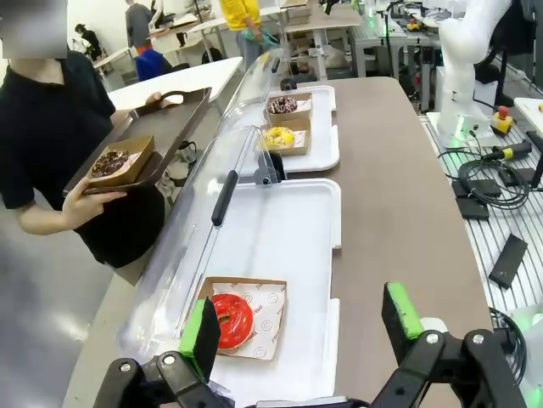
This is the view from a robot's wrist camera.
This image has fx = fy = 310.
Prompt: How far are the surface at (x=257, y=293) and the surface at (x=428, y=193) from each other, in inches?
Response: 16.6 inches

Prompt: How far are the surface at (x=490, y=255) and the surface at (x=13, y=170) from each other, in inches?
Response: 42.7 inches

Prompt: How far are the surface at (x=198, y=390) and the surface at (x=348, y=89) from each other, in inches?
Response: 41.5 inches

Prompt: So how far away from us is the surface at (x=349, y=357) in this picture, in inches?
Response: 15.4 inches

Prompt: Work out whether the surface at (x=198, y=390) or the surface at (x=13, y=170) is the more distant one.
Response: the surface at (x=13, y=170)

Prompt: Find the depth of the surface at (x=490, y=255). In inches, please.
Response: 24.9 inches

